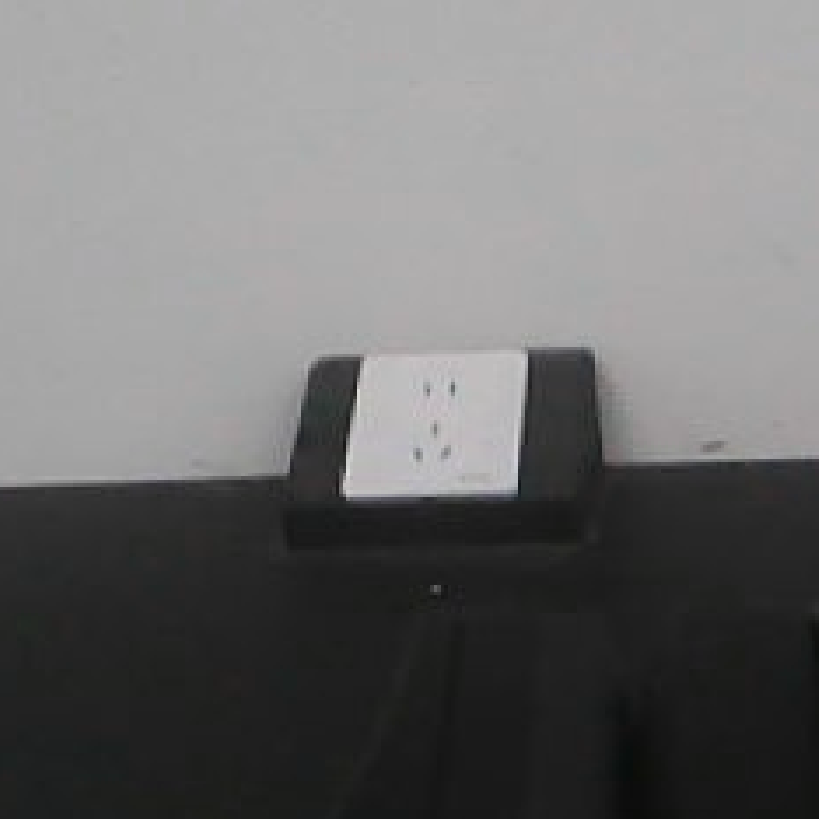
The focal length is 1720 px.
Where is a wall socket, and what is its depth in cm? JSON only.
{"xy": [435, 418], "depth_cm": 83.1}
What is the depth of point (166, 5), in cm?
82.1
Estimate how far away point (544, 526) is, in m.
0.80
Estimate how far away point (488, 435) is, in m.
0.82
